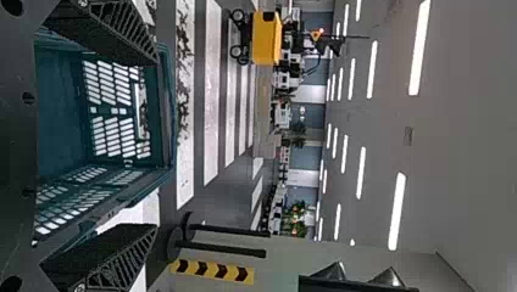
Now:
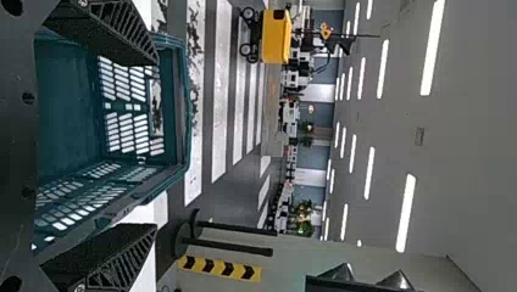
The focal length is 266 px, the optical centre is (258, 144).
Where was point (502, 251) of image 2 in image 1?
[489, 246]
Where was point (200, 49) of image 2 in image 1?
[190, 51]
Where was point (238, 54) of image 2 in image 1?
[228, 56]
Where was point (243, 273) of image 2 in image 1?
[236, 275]
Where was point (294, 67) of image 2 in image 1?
[285, 68]
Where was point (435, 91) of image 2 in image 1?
[423, 91]
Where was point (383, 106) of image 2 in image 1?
[373, 106]
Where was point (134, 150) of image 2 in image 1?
[121, 153]
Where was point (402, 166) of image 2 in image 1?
[393, 165]
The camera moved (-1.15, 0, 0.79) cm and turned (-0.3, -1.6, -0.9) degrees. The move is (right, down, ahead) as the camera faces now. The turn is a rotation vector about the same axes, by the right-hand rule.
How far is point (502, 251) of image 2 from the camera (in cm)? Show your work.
Same point in image 1: (489, 246)
Lens distortion: small
Without the rotation = (489, 246) rotated by (0.3, 1.6, 0.9) degrees = (500, 251)
Disparity in x = 500 - 502 = -2 px, too small to triangulate
Depth ≈ 207.1 cm
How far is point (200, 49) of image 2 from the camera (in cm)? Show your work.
Same point in image 1: (190, 51)
Lens distortion: small
Without the rotation = (190, 51) rotated by (0.3, 1.6, 0.9) degrees = (199, 49)
Disparity in x = 199 - 200 = -1 px, too small to triangulate
Depth ≈ 259.4 cm
